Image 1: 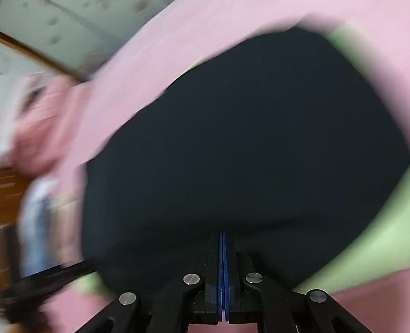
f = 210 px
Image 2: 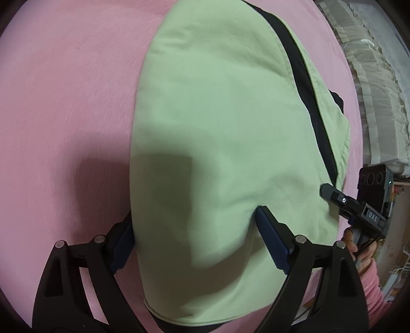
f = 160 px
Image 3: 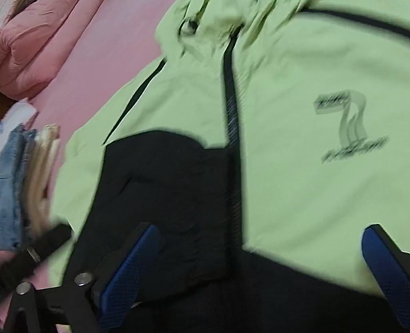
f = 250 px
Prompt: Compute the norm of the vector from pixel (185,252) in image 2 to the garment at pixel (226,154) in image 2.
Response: 2.8 inches

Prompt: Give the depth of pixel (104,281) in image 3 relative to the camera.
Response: 2.7 inches

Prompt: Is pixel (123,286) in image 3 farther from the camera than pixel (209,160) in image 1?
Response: no

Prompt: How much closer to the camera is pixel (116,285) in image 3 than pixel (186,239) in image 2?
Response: 0.9 inches

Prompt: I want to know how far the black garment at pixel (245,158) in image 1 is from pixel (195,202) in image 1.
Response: 2.0 inches

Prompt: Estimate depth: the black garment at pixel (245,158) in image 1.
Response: 5.9 inches

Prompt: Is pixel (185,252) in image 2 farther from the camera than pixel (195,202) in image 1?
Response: no

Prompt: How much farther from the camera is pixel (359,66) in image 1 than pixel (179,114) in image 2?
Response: 1.4 inches

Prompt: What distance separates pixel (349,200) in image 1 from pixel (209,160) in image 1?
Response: 4.2 inches

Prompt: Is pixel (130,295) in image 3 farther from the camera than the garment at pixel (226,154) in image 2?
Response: no

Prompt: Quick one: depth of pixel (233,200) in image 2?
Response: 4.1 inches

